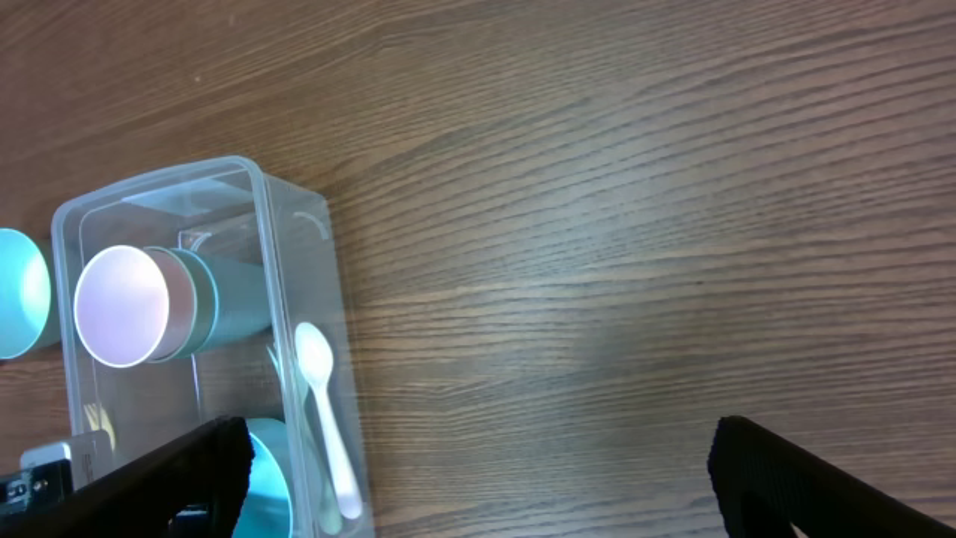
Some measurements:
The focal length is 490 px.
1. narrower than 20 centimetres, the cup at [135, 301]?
Yes
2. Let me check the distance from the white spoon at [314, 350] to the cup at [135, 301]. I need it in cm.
They're about 12.9 centimetres apart.
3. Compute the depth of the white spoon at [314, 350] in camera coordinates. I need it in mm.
Maybe 385 millimetres.
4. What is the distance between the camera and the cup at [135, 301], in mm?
That's 296 millimetres.
